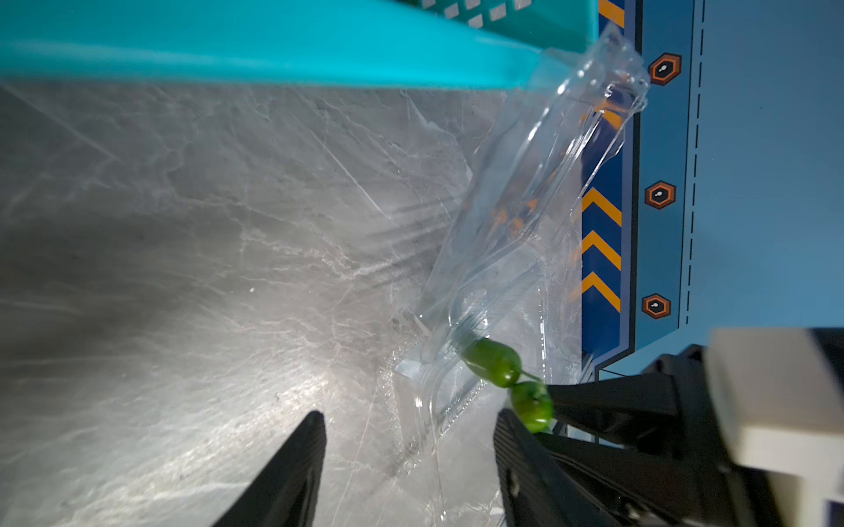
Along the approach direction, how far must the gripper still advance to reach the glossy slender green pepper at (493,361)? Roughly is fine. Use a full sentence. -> Along the tool axis, the glossy slender green pepper at (493,361) sits beyond the tool tip by 8 centimeters.
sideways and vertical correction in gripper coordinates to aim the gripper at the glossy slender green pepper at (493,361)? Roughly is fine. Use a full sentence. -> Move the gripper 5 centimeters to the right and 5 centimeters down.
